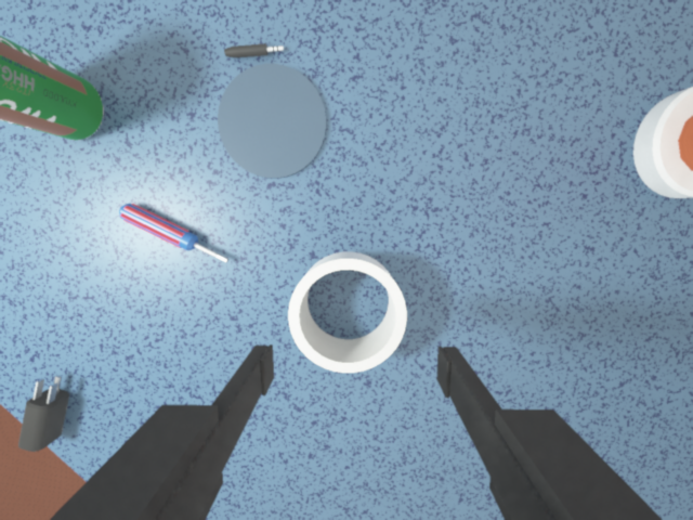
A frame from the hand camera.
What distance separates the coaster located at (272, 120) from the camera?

~26.5cm.

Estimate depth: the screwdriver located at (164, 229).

~26.7cm.

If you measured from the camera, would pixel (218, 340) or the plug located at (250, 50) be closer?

The plug located at (250, 50).

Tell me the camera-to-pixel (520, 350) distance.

~29.4cm.

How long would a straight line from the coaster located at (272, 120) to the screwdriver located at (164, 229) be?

~13.2cm.

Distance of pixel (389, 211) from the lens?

~27.8cm.

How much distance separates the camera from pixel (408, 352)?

~29.6cm.

